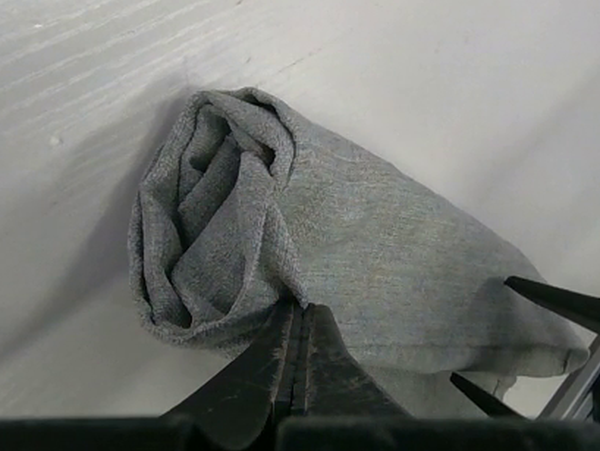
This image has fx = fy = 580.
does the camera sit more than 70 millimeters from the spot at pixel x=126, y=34 yes
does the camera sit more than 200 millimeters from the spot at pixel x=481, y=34 yes
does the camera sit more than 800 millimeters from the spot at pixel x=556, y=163 no
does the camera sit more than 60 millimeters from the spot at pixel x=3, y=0 yes
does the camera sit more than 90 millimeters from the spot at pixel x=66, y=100 yes
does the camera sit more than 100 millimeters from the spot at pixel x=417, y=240 yes
